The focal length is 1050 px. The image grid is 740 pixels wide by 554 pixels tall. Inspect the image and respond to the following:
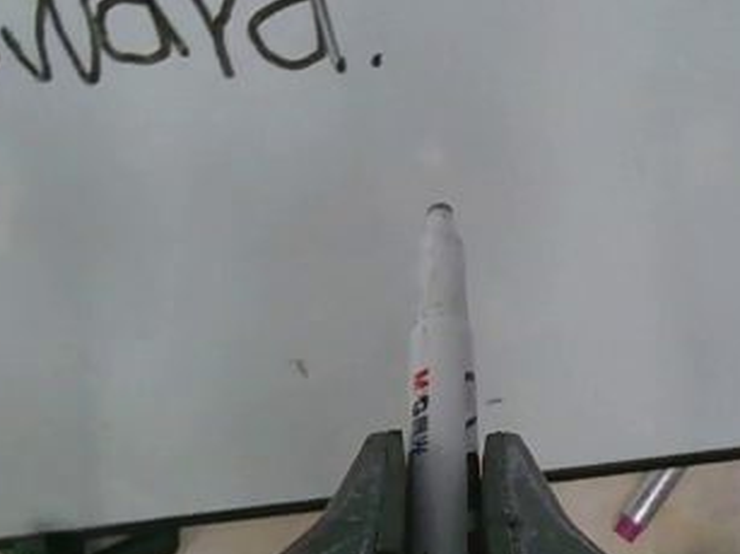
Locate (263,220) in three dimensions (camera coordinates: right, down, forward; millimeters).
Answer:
(-32, -17, 329)

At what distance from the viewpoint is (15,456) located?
1.300 feet

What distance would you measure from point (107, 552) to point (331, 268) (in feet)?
0.565

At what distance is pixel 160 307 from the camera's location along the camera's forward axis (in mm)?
352

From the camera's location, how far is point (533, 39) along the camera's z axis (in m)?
0.287

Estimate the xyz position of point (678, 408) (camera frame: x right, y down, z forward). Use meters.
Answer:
(0.107, 0.045, 0.349)

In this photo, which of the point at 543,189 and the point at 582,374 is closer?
the point at 543,189

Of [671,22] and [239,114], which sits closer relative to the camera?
[671,22]

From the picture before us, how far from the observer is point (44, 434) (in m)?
0.389

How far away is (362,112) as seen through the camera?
305mm

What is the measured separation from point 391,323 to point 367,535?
0.813 feet

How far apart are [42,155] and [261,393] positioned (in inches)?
4.17

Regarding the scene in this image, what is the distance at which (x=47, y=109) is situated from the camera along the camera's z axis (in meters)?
0.319

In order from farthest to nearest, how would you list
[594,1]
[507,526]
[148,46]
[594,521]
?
[594,521] → [148,46] → [594,1] → [507,526]

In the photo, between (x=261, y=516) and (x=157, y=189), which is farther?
(x=261, y=516)

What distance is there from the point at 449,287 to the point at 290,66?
0.485 ft

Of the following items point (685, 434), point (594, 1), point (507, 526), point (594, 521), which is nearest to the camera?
point (507, 526)

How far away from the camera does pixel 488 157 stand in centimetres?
30.8

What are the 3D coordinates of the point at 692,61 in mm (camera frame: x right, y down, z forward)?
(90, -60, 284)

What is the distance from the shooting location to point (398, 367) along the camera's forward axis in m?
0.353

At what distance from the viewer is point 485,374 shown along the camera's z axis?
350 millimetres

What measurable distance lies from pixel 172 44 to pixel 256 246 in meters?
0.067

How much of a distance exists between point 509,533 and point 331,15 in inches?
8.58
